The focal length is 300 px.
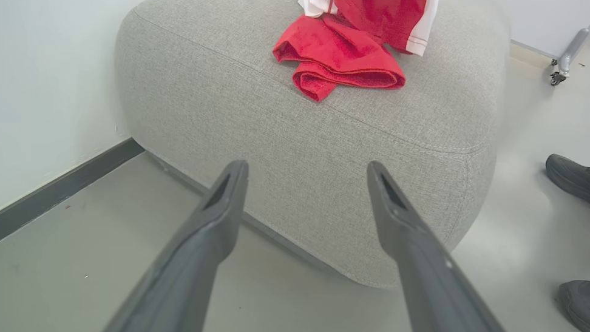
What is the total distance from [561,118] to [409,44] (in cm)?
116.1

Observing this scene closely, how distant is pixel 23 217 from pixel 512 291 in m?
0.890

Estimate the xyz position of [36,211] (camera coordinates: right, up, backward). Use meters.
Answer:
(-0.445, -0.078, -0.508)

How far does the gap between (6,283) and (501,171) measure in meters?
1.079

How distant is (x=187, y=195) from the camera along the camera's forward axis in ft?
1.953

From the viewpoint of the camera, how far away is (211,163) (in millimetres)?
431

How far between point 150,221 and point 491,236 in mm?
707

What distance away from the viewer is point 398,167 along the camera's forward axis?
0.997 feet

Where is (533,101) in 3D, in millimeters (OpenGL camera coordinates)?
(972, 262, -1146)

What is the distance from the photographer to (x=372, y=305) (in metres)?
0.498

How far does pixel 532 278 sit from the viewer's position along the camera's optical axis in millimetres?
577

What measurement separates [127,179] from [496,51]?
0.718 m

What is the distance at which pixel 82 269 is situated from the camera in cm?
46.8

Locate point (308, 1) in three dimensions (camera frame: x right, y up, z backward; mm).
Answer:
(17, 215, -379)

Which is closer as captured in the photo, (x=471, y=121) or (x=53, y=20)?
(x=471, y=121)

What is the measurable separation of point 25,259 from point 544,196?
1127mm

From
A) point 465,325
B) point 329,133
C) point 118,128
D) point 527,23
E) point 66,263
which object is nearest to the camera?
point 465,325

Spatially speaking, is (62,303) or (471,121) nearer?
(471,121)

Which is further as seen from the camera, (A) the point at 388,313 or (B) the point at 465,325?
(A) the point at 388,313

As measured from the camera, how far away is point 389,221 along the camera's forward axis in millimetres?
102

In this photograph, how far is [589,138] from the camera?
1007 millimetres

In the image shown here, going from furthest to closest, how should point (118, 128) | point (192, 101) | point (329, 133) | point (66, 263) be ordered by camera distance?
1. point (118, 128)
2. point (66, 263)
3. point (192, 101)
4. point (329, 133)

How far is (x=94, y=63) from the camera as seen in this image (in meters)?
0.480
